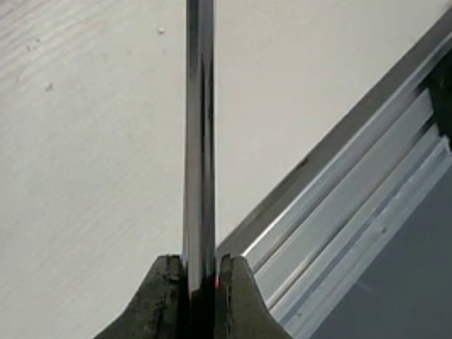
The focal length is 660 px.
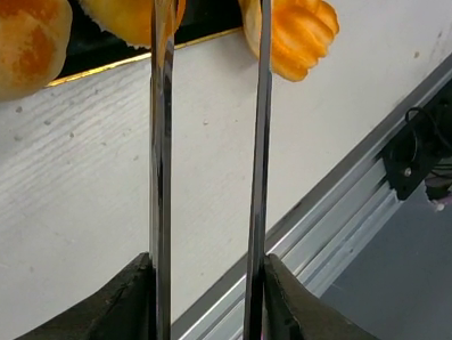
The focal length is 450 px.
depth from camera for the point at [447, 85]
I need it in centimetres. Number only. 49.7
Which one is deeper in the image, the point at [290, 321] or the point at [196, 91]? point at [196, 91]
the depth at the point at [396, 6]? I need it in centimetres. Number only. 42.9
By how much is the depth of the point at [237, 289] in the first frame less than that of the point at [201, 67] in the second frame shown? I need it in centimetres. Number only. 18.9
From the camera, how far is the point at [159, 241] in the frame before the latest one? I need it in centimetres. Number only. 32.1
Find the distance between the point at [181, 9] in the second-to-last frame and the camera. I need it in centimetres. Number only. 29.8
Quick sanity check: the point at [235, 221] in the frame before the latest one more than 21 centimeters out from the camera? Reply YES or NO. YES.
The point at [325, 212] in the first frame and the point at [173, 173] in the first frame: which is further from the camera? point at [325, 212] in the first frame
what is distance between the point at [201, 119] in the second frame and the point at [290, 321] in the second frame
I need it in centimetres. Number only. 24.0
